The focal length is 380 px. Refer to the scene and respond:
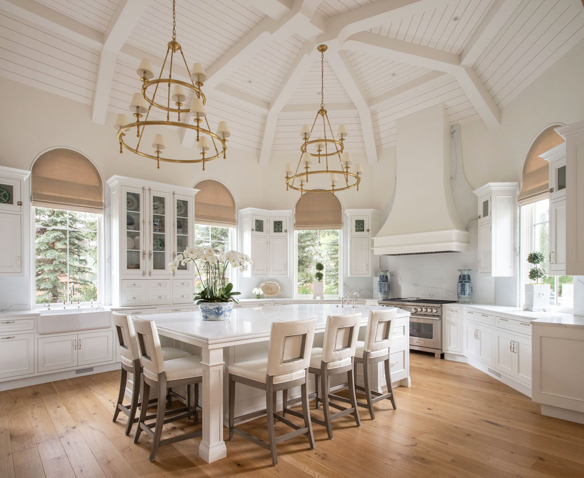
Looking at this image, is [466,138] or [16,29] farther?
[466,138]

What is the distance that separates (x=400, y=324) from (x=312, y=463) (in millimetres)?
1990

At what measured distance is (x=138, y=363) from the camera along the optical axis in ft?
10.1

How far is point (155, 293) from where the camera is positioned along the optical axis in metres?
5.52

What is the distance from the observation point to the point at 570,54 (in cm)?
418

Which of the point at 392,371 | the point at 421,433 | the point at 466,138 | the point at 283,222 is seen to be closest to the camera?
the point at 421,433

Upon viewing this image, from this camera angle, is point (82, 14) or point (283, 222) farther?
point (283, 222)

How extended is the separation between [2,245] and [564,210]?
6.00 meters

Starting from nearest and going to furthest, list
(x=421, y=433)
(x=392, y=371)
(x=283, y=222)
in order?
1. (x=421, y=433)
2. (x=392, y=371)
3. (x=283, y=222)

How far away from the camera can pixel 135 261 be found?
5.37 metres

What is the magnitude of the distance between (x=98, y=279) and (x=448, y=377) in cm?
497

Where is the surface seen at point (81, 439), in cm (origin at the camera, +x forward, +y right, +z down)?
(302, -168, 160)

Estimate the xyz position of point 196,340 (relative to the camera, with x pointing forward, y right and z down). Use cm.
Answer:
(278, -70, 74)

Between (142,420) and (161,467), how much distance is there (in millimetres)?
434

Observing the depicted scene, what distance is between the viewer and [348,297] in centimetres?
443

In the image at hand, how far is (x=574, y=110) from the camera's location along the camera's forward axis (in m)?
4.13

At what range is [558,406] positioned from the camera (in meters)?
3.40

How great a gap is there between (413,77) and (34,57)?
5323 mm

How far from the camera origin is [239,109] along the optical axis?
672 cm

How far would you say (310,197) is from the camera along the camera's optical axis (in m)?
7.39

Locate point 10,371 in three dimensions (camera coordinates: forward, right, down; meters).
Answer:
(4.26, -3.16, 1.49)

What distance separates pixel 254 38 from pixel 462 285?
15.4ft

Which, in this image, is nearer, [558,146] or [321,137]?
[558,146]
